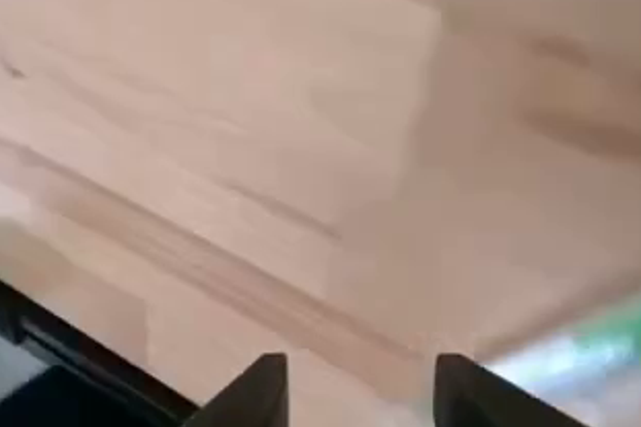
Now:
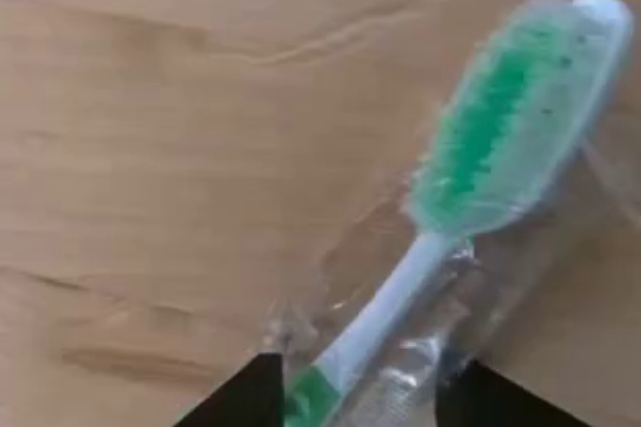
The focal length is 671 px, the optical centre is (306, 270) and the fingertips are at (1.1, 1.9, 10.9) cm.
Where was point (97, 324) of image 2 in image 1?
[577, 91]
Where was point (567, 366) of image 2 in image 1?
out of view
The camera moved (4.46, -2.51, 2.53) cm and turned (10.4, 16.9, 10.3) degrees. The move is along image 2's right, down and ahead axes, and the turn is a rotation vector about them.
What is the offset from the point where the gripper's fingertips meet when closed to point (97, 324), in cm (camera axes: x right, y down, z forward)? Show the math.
Same point in image 1: (577, 91)
Lens distortion: small
Without the rotation = (577, 91) rotated by (-10.4, -16.9, -10.3) degrees = (339, 200)
Shift in x = 339 - 97 = 242 px
Pixels from centre = 339 - 306 = 33 px
Depth = (focal length * move right - pixels from centre * move ahead) / shift = (671 * 4.46 - 33 * 2.53) / 242 = (2992.66 - 83.49) / 242 = 2909.17 / 242 = 12.0 cm
Right of the camera = (x - centre x) * depth / focal length = (97 - 306) * 12.0 / 671 = -3.7 cm
Down from the camera = (y - centre y) * depth / focal length = (324 - 270) * 12.0 / 671 = 1.0 cm
Offset = (right, down, depth) - fingertips = (-3.7, 1.0, 12.0) - (1.1, 1.9, 10.9) = (-4.8, -0.9, 1.1) cm
Between the fingers? maybe
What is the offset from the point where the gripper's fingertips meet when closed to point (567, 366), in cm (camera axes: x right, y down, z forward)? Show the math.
Same point in image 1: out of view, so can't triangulate
Estimated depth ~ 10.1 cm
Right of the camera = (x - centre x) * depth / focal length = (567 - 306) * 10.1 / 671 = 3.9 cm
Down from the camera = (y - centre y) * depth / focal length = (366 - 270) * 10.1 / 671 = 1.4 cm
Offset = (right, down, depth) - fingertips = (3.9, 1.4, 10.1) - (1.1, 1.9, 10.9) = (2.8, -0.5, -0.8) cm
Between the fingers? maybe
